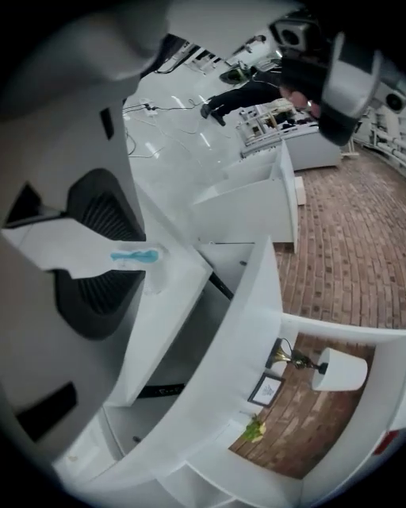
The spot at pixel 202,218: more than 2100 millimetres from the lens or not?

No

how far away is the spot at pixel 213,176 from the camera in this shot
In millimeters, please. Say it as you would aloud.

One thousand thirty-five millimetres

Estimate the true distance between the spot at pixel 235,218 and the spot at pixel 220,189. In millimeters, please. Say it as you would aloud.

Four hundred twenty-five millimetres

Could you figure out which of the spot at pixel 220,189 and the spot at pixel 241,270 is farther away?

The spot at pixel 220,189

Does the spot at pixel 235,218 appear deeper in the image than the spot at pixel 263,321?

Yes

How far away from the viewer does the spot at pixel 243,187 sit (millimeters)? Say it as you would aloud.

Six hundred fourteen millimetres

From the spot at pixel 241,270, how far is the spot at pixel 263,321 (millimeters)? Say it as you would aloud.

One hundred five millimetres

